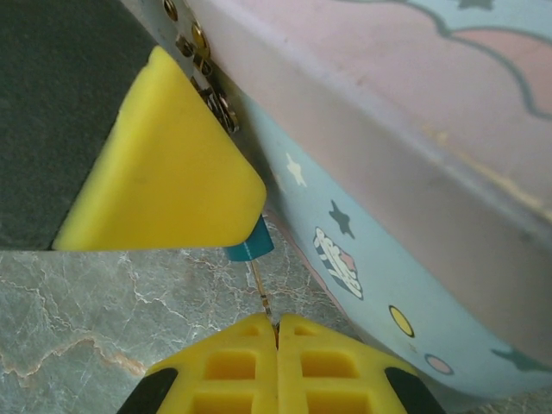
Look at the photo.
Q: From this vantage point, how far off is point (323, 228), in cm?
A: It's about 6.6 centimeters away.
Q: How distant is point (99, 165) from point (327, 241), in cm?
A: Best guess: 4.3 centimeters.
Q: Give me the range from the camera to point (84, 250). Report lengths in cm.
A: 5.1 centimeters from the camera.
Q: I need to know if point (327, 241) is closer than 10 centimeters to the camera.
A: yes
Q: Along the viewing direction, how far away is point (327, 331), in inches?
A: I'd say 3.1 inches.
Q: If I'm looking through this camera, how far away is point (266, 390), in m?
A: Around 0.058 meters.
